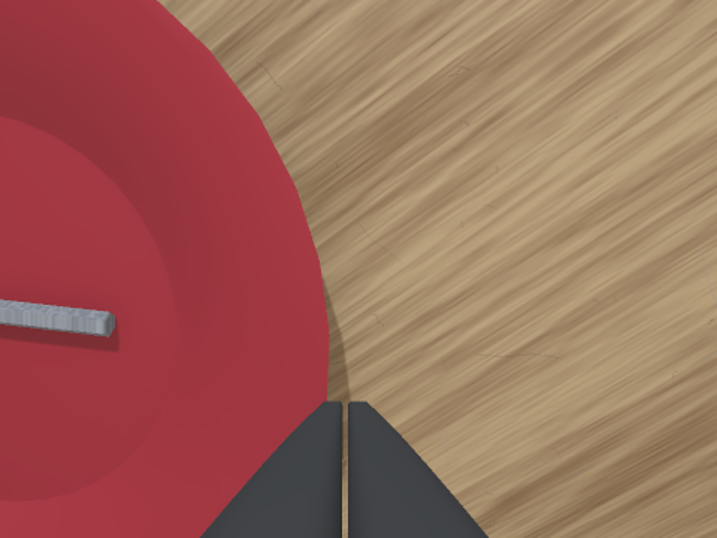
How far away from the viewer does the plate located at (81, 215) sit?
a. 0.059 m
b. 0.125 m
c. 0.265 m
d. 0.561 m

b

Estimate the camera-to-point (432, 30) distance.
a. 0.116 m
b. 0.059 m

a

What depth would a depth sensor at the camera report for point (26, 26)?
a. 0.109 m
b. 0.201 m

a

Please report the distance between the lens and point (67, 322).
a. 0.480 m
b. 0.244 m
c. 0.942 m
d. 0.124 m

d

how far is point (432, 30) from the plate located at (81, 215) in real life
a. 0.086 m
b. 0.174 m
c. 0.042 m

a

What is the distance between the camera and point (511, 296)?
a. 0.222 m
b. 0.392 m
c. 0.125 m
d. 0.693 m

c

